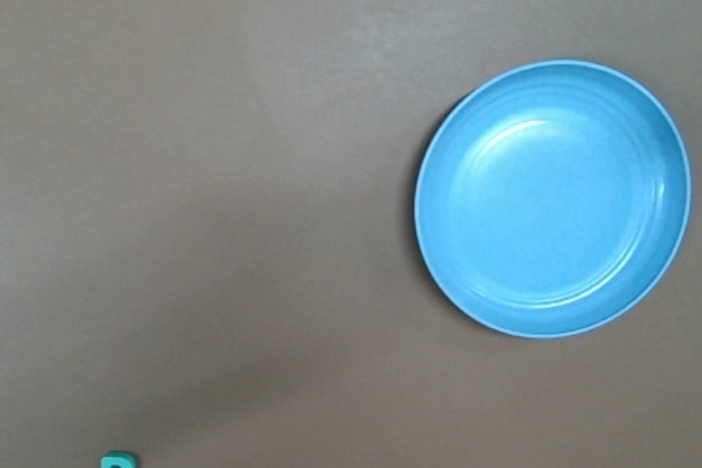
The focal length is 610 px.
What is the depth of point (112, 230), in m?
0.453
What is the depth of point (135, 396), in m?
0.477
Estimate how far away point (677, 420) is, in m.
0.490
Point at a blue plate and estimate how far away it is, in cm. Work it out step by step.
Pixel: (555, 184)
Opposite edges: (451, 299), (654, 97)
Size in pixels = √((654 - 451)² + (299 - 97)²) = 286 px
Actual size ≈ 19.8 cm
Distance from the camera = focal length · actual size / size in pixels = 610 · 19.8 / 286 = 42.2 cm
